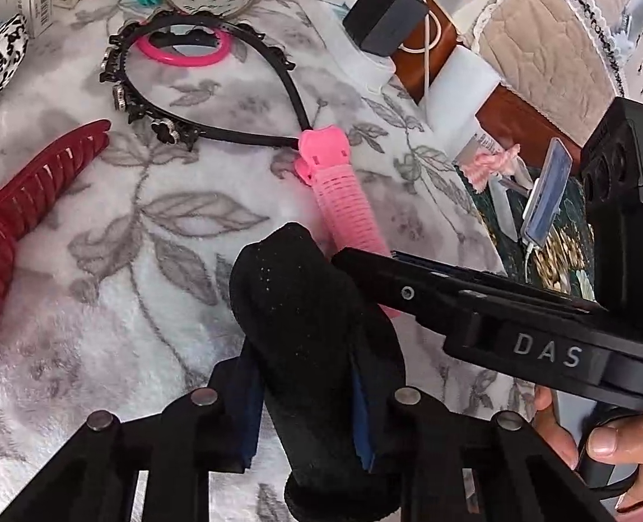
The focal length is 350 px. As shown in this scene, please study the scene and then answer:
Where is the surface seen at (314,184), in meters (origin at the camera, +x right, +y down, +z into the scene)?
(-0.003, -0.039, 0.175)

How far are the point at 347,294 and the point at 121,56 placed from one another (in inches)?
7.14

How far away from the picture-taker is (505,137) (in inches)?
19.46

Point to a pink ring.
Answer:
(185,49)

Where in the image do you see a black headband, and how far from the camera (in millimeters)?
(201, 83), 182 millimeters

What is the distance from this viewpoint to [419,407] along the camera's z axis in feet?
0.247

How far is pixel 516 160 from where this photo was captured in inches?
22.06

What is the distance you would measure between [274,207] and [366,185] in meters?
0.071

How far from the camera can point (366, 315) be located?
4.39 inches

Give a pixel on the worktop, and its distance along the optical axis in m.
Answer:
(77, 307), 0.108 m

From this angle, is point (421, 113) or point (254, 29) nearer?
point (254, 29)

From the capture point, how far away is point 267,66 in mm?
218

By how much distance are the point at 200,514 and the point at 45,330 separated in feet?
0.328

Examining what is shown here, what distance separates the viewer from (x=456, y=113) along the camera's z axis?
0.943 feet

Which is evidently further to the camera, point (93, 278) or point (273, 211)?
point (273, 211)

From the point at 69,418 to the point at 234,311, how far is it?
78 mm

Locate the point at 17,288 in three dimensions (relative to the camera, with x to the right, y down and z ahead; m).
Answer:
(-0.120, 0.013, 0.096)

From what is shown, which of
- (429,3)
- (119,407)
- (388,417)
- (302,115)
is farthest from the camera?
(429,3)

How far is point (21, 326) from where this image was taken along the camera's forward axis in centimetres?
9.3

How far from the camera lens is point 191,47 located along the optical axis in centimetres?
19.0
